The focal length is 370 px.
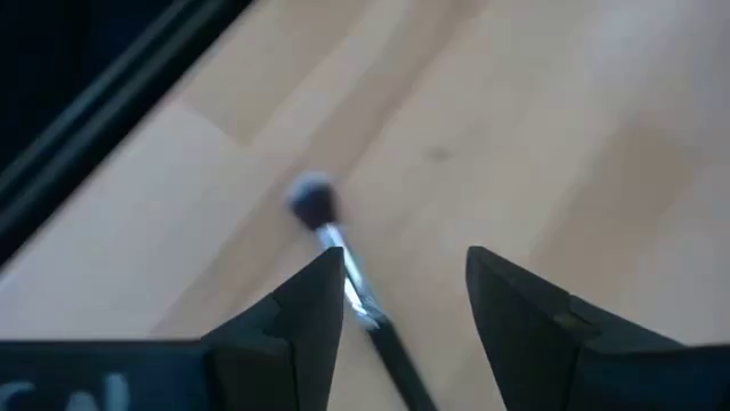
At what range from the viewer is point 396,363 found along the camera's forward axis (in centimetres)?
17.0

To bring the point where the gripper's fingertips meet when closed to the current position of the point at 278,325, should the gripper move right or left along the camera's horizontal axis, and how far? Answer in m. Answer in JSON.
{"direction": "left", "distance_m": 0.026}

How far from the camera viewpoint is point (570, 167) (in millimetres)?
201

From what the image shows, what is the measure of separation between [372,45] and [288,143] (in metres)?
0.074

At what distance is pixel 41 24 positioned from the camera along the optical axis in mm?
192

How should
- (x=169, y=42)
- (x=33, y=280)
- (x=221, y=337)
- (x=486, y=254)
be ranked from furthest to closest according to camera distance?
(x=169, y=42)
(x=33, y=280)
(x=486, y=254)
(x=221, y=337)

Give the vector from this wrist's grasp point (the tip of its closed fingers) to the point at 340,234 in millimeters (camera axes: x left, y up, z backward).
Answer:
(22, 5, -73)

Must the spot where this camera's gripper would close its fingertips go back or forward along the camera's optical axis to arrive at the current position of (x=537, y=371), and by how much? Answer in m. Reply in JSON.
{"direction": "back", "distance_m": 0.037}

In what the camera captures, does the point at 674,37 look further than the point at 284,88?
Yes

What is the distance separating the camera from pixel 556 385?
6.7cm

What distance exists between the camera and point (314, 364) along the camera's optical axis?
0.279 ft

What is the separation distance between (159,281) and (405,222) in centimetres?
12.0

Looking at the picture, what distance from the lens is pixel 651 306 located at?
0.189 m

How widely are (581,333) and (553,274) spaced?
0.460 feet

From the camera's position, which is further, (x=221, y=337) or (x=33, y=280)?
(x=33, y=280)

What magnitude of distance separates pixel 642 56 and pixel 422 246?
7.12 inches

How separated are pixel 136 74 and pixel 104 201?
66 mm

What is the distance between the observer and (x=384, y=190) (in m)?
0.189

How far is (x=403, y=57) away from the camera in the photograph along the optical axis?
20.6 centimetres

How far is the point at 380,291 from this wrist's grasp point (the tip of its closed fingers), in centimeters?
7.3

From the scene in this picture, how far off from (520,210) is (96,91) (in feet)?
0.733

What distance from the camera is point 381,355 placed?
0.171 m

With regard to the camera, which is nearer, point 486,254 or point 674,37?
point 486,254

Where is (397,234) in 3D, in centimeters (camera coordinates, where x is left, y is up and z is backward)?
(-1.7, -1.4, -18.5)

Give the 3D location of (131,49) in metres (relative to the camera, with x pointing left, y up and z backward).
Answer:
(0.119, 0.081, -0.189)

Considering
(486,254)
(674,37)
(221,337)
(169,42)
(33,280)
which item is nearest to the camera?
(221,337)

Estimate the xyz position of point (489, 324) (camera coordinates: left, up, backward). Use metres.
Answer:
(-0.031, -0.029, -0.091)
